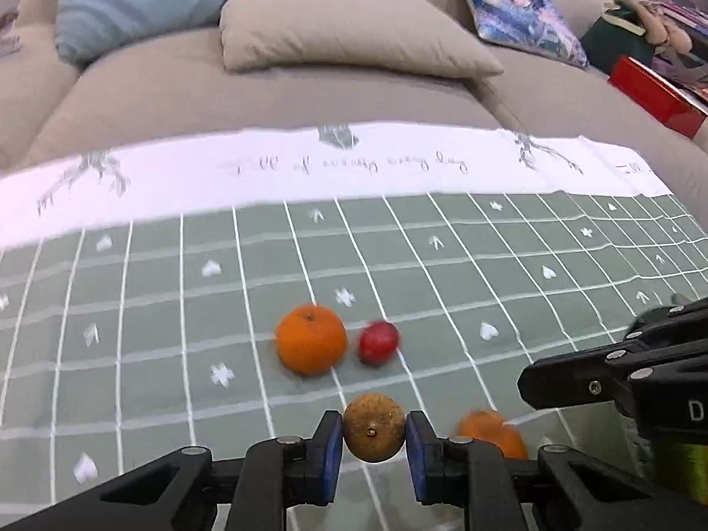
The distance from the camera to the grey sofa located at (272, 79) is 547 millimeters.
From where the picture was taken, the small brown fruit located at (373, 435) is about 150 millimeters away.
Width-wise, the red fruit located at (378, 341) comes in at 26 millimeters.
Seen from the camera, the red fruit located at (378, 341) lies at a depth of 277 millimeters.
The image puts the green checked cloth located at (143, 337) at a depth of 269 millimeters.
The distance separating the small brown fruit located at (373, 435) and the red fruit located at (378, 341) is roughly 130 millimeters.
